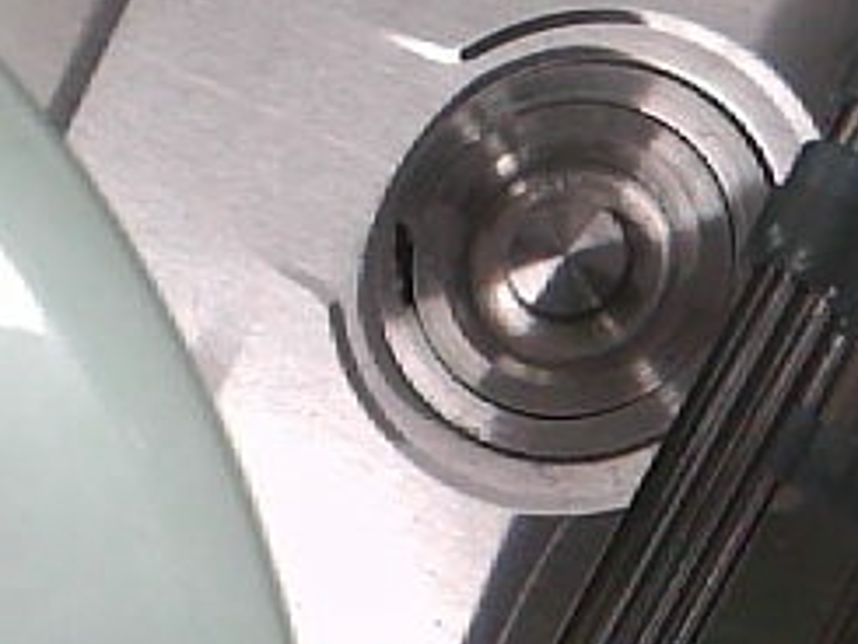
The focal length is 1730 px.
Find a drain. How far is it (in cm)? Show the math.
Pixel: (544, 299)
Edges: (462, 485), (639, 58)
Size in pixels = sqrt((639 - 462)^2 + (485 - 58)^2) = 462 px
True size: about 11.6 cm
Depth = focal length * true size / size in pixels = 1730 * 11.6 / 462 = 43.4 cm
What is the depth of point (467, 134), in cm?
45.4
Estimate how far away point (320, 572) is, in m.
0.46
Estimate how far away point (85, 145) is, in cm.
49.5
